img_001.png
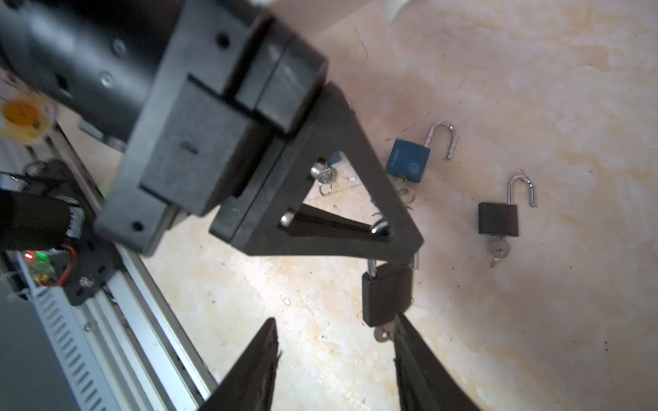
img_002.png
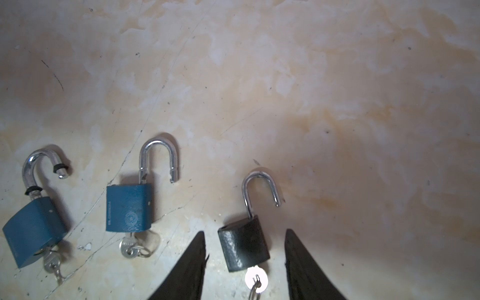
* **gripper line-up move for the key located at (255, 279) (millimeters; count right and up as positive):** +11, -53
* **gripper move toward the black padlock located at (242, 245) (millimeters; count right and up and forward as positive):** +1, -24, +15
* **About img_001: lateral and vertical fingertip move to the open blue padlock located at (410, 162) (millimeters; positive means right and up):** +81, +14
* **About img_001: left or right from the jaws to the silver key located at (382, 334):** right
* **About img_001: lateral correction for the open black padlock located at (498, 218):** right
